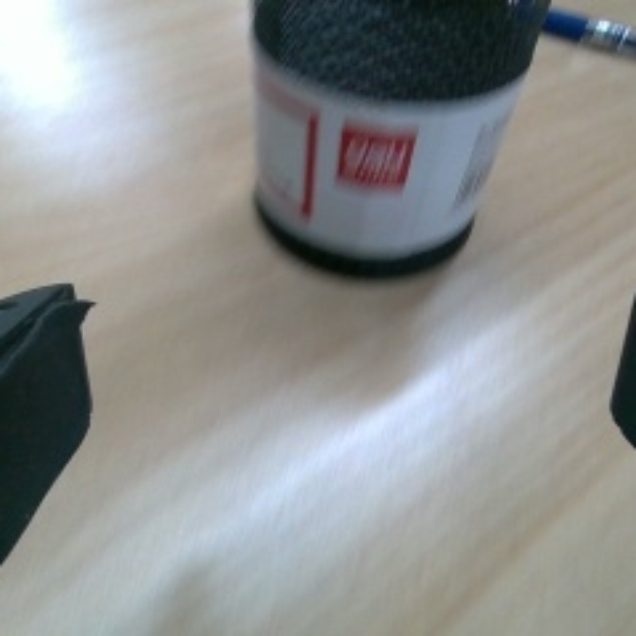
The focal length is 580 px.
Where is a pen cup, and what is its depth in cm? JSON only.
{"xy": [388, 75], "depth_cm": 14.7}
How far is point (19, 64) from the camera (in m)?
0.27
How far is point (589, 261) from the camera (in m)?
0.21
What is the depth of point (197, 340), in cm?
18.0
